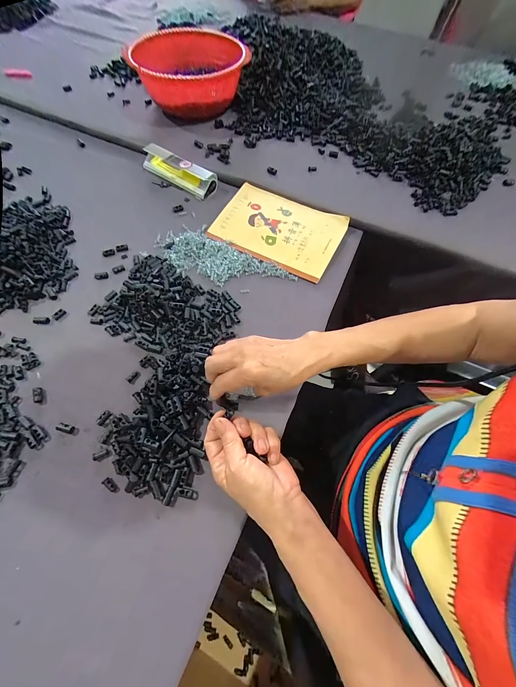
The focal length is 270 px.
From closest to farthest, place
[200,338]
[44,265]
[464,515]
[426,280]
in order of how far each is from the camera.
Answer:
[464,515]
[200,338]
[44,265]
[426,280]

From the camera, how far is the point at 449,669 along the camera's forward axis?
197 millimetres

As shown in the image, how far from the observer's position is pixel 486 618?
0.141 metres

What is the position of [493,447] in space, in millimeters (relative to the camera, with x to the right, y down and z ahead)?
(181, 80, 204)

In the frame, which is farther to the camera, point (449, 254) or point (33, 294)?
point (449, 254)

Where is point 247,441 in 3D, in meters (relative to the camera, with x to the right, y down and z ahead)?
(-0.011, 0.103, 0.277)

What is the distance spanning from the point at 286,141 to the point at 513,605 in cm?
70.3

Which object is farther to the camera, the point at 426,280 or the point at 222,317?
the point at 426,280

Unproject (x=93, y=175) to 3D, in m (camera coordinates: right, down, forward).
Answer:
(-0.353, -0.361, 0.568)

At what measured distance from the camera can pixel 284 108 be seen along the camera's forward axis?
59.0cm

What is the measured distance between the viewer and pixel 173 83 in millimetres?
495

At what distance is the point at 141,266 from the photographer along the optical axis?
0.421m

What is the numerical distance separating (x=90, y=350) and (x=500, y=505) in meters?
0.445

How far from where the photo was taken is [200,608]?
1.108ft

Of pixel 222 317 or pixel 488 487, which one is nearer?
pixel 488 487

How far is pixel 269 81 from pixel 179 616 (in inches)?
38.26

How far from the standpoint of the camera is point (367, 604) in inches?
8.52

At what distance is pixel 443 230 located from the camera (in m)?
0.651

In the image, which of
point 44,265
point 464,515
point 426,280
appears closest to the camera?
point 464,515

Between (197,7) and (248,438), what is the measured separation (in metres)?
1.319

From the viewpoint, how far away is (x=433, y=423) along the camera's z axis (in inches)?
11.99

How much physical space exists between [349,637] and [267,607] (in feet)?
1.362

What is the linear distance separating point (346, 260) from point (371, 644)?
1.441 ft
